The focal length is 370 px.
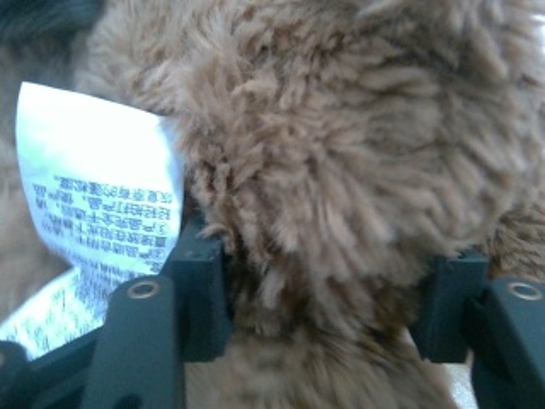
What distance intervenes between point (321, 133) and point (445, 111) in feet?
0.088

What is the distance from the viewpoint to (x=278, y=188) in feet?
0.269

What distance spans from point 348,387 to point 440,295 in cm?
3.0

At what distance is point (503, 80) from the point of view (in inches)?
3.01

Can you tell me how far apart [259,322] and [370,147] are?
0.157 ft

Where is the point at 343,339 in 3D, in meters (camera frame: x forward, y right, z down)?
(0.088, 0.017, 0.032)

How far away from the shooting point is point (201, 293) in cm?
7.5

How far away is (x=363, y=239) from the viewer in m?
0.079

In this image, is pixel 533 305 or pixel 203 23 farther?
pixel 203 23

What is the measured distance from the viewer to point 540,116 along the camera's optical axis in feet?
0.258

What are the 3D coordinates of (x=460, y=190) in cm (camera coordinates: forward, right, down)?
(7.7, 4.0, -0.3)

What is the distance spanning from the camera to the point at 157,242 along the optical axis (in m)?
0.092

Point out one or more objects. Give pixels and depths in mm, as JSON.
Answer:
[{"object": "teddy bear", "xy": [344, 154], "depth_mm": 81}]

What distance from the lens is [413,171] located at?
0.257 feet

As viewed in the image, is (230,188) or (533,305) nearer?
(533,305)

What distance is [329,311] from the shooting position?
8.5cm

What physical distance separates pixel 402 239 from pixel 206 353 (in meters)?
0.048
